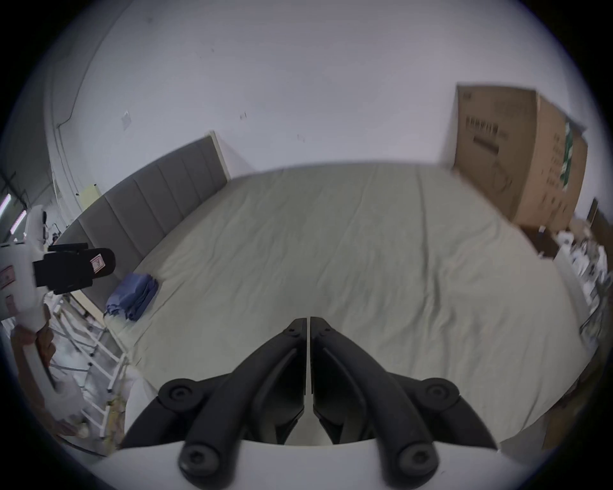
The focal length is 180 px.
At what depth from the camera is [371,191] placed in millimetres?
635

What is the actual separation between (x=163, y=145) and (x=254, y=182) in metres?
1.049

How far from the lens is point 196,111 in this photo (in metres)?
0.873

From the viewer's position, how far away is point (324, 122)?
851 millimetres

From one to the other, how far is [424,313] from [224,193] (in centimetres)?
105.5

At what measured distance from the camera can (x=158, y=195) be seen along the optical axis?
66.8 cm

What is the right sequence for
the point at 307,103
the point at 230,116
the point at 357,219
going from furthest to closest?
the point at 230,116 > the point at 307,103 > the point at 357,219

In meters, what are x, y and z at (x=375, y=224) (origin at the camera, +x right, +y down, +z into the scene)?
(0.194, -0.060, 0.486)

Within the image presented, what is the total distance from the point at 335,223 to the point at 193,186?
0.853 meters

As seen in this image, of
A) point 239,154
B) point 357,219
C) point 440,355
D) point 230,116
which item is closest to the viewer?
point 440,355

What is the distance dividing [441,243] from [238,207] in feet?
2.498

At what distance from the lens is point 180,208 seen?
2.636 feet

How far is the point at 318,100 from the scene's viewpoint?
772mm

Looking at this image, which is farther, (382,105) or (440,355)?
(382,105)

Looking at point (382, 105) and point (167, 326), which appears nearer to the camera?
point (167, 326)

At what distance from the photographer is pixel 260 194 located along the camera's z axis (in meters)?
0.801

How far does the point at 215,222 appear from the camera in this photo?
2.242ft

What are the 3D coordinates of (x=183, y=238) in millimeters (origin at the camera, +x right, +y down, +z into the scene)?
(-517, -31, 654)

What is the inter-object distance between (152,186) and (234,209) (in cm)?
45.0

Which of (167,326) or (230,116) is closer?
(167,326)

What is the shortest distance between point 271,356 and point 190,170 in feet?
3.633

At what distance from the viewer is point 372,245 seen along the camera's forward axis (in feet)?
1.405

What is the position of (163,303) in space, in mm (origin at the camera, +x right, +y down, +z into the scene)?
(-410, 167, 397)
